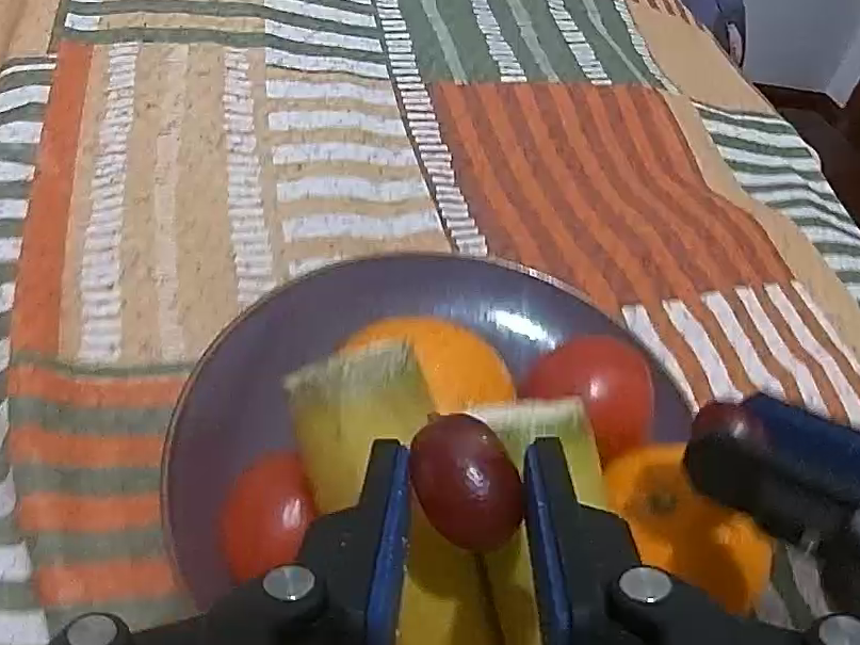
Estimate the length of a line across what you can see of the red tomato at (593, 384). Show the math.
Physical size: about 4.2 cm
Opposite edges: (552, 351), (649, 430)
Apparent size = sqrt((649 - 552)^2 + (430 - 351)^2) = 125 px
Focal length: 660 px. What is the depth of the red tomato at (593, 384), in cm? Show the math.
Distance = focal length * physical size / apparent size = 660 * 4.2 / 125 = 22.2 cm
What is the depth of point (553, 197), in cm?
34.1
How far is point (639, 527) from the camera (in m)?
0.169
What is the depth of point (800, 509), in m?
0.118
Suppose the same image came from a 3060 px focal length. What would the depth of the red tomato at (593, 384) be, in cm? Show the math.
Distance = focal length * physical size / apparent size = 3060 * 4.2 / 125 = 102.8 cm
